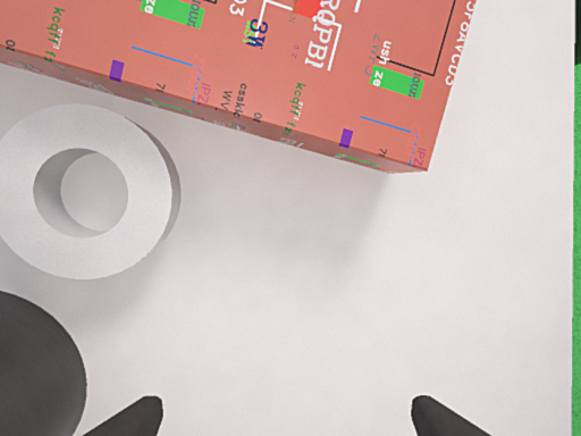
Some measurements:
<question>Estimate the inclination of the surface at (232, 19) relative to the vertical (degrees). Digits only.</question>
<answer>90</answer>
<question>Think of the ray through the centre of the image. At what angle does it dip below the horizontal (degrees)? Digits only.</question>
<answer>81</answer>
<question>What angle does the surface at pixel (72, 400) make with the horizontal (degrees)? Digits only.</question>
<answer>89</answer>
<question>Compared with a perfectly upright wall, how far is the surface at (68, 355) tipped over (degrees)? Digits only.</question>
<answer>1</answer>
